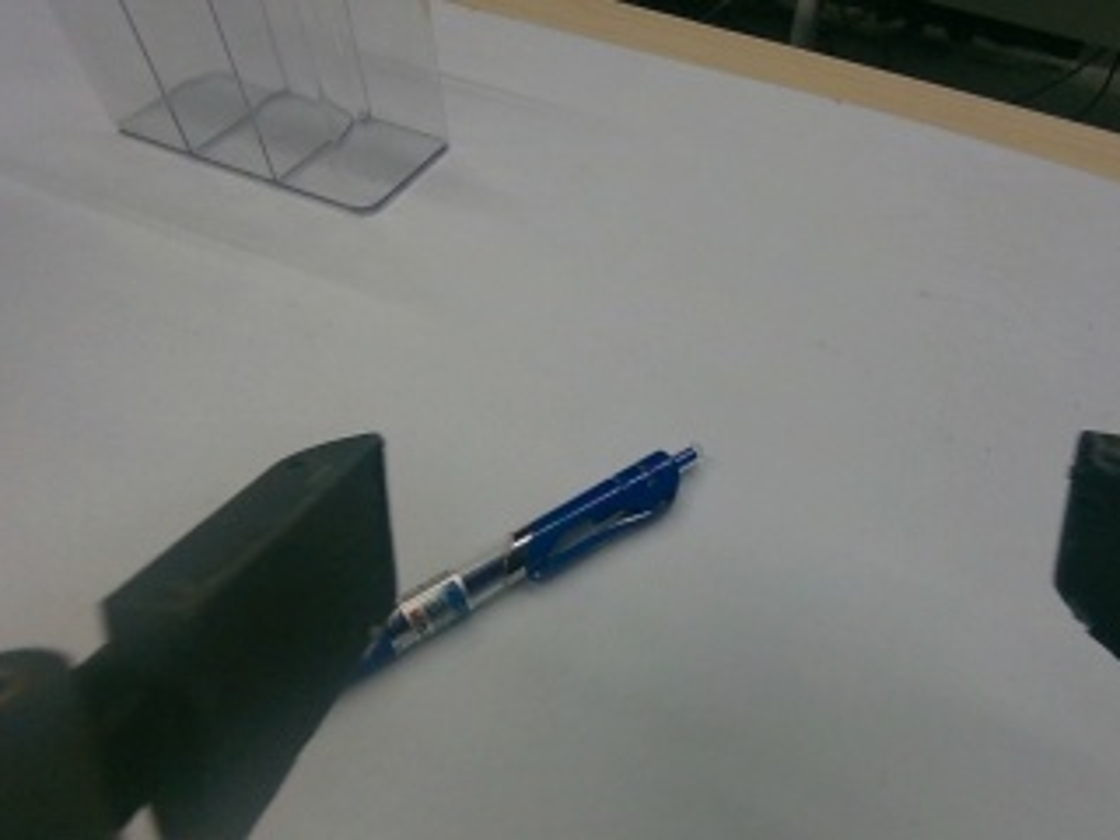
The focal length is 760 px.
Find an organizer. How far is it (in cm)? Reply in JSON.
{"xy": [285, 89], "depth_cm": 25.4}
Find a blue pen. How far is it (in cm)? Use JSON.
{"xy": [624, 502], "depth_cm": 20.5}
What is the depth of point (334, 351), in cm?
24.2
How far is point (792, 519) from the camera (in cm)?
21.4
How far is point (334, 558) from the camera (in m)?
0.081
